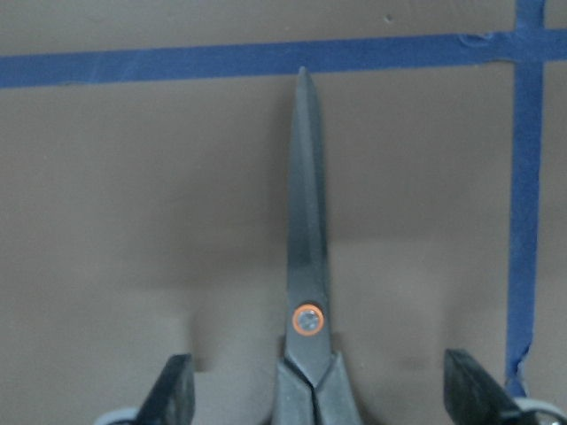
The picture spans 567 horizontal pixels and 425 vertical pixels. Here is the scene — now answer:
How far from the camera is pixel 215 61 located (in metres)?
0.134

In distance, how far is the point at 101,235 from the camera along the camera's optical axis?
0.143m

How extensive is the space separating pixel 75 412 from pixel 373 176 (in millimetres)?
139

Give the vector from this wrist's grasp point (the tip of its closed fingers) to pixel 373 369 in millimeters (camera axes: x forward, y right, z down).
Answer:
(-9, 20, -1)

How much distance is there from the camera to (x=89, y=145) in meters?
0.138

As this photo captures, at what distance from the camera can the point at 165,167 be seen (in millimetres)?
139

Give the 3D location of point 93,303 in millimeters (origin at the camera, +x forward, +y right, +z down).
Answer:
(147, -68, 32)

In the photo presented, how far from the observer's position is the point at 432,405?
153 millimetres

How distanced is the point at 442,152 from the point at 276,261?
6.8cm

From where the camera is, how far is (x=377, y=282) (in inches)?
5.75

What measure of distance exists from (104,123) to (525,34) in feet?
0.464

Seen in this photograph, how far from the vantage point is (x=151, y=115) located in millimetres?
137

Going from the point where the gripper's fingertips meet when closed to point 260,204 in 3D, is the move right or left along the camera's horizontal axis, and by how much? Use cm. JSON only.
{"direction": "left", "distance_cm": 2.0}

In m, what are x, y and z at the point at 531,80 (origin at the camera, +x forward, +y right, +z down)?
(0.136, 0.082, -0.044)

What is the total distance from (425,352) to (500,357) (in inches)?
1.08

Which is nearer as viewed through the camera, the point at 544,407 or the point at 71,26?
the point at 71,26

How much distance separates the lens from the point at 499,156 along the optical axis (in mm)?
139

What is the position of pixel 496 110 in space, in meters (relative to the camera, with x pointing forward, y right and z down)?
(0.137, 0.071, -0.035)

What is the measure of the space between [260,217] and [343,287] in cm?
3.9

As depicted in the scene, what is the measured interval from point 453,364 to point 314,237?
6.2cm

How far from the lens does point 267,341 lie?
149 mm

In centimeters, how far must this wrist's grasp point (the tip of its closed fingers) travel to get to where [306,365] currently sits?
2.0
